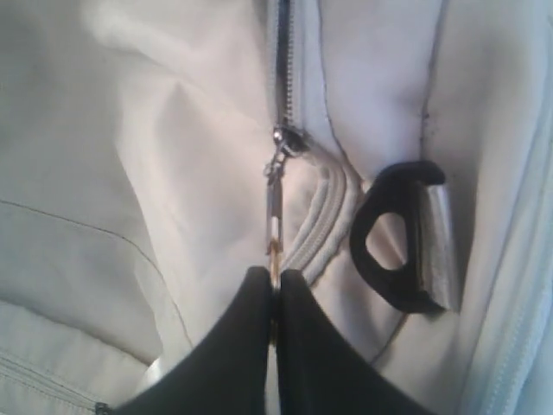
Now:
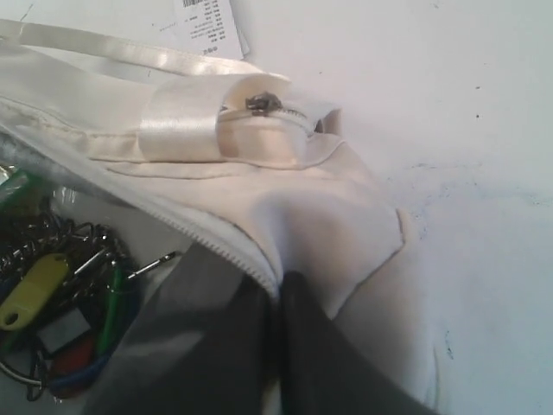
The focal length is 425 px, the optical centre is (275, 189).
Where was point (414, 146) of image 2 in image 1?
out of view
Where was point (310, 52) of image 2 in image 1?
out of view
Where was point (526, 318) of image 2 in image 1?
out of view
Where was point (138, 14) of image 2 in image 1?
out of view
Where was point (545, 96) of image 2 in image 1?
out of view
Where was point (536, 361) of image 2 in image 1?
out of view
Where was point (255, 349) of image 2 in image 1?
on the gripper
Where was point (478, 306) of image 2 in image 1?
out of view
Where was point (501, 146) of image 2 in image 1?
out of view
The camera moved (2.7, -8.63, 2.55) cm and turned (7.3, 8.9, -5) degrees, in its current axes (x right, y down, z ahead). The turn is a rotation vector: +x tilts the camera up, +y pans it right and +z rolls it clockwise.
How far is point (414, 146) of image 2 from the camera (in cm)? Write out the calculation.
In image 1: out of view, so can't triangulate
Depth: about 30.5 cm
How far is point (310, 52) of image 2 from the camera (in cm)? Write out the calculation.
In image 1: out of view, so can't triangulate
Depth: about 34.0 cm
